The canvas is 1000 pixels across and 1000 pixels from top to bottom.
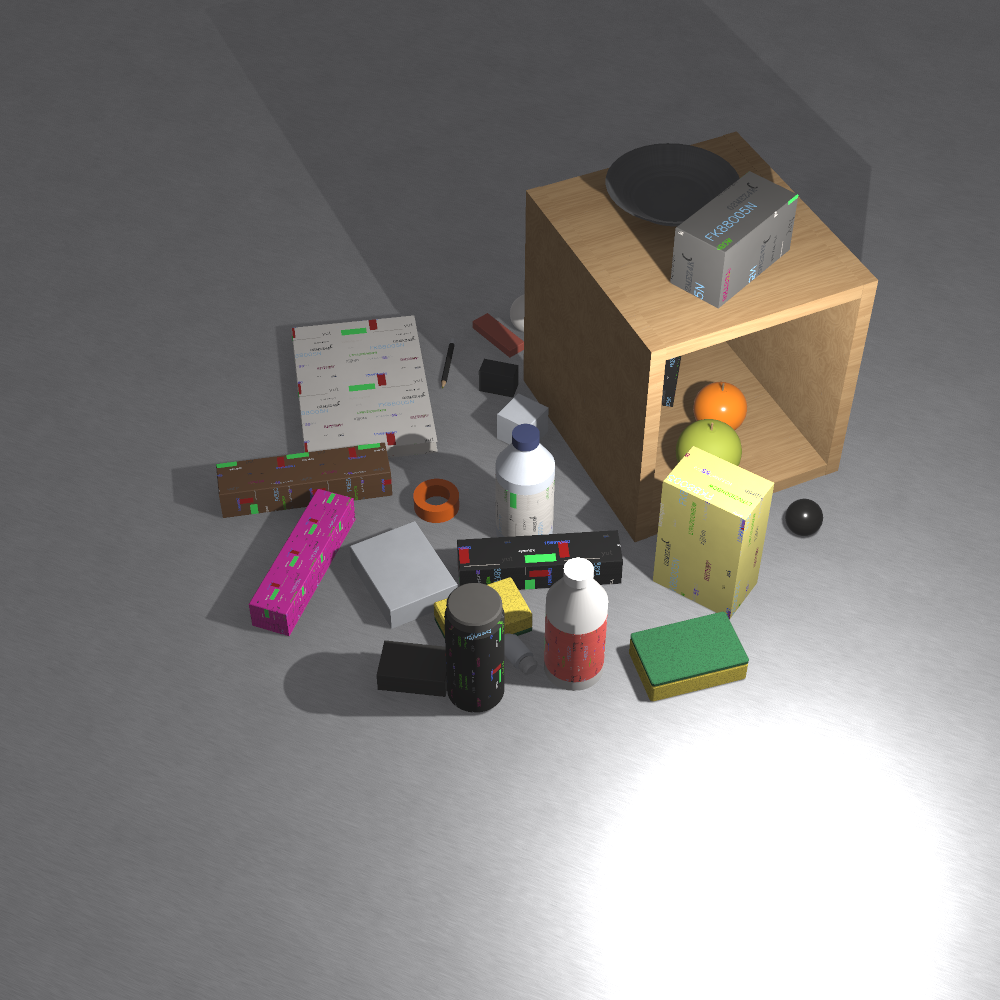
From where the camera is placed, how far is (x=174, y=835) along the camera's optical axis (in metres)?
1.657

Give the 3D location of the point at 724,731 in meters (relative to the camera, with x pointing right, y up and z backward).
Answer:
(0.232, -0.240, -1.741)

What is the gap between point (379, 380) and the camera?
2075 mm

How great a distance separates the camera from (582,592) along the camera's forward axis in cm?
168.6

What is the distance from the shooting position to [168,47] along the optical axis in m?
2.620

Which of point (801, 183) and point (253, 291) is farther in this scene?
point (801, 183)

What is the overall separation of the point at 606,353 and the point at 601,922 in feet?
1.978

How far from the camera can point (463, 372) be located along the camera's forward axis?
6.932ft

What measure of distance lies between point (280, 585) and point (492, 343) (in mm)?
492

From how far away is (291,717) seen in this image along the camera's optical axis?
1753 millimetres

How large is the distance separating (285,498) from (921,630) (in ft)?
2.390

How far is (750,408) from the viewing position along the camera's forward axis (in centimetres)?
204.3

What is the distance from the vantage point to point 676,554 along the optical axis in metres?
1.824

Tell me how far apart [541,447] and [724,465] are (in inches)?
7.96

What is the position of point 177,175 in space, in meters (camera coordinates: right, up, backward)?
(-0.459, 0.462, -2.394)

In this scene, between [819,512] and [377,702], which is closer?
[377,702]

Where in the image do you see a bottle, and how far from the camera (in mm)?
[524,485], 1830 mm

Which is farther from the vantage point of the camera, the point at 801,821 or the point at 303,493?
the point at 303,493

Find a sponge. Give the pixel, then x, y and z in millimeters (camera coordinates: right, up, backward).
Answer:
(688, 656), at (198, -164, -1766)
